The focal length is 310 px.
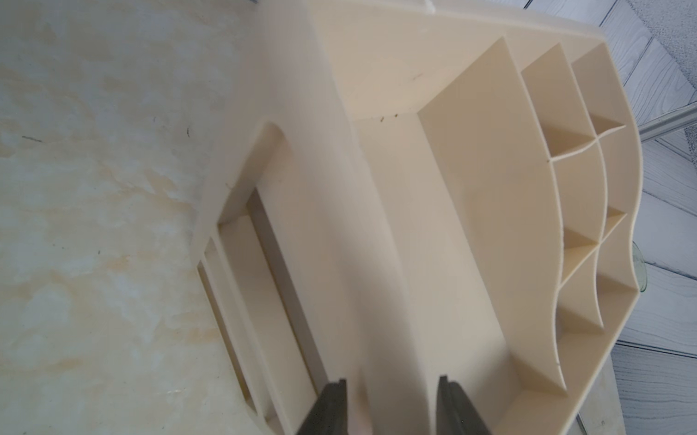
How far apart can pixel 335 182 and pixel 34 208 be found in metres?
0.305

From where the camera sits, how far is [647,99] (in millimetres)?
553

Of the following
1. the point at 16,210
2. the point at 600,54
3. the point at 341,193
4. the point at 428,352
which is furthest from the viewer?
the point at 16,210

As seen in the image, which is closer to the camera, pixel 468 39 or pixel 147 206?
pixel 468 39

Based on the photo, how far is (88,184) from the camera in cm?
28.2

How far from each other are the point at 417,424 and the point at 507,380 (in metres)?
0.092

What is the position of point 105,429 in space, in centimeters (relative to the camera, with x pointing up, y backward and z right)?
(-14.6, -25.3, -17.8)

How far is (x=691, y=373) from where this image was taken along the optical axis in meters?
0.540

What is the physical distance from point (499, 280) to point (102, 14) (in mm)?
401

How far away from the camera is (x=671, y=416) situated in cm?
56.1

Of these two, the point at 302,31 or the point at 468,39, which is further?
the point at 468,39

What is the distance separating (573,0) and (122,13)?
1.748 feet

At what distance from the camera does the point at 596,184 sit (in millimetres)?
142

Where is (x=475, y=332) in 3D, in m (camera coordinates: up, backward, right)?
(-0.051, -0.140, 0.060)

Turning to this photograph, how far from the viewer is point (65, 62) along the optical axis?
0.966ft

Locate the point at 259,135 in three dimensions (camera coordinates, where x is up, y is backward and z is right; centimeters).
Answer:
(2.1, -8.9, -2.4)

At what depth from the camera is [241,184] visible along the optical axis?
120mm

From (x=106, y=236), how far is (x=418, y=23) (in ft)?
0.973

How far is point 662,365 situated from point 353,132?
2.910 feet

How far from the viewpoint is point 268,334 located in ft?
0.529

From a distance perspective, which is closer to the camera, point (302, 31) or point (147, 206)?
point (302, 31)

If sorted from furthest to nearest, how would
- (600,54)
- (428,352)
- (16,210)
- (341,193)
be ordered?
1. (16,210)
2. (600,54)
3. (428,352)
4. (341,193)

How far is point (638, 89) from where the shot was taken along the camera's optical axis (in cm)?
53.4
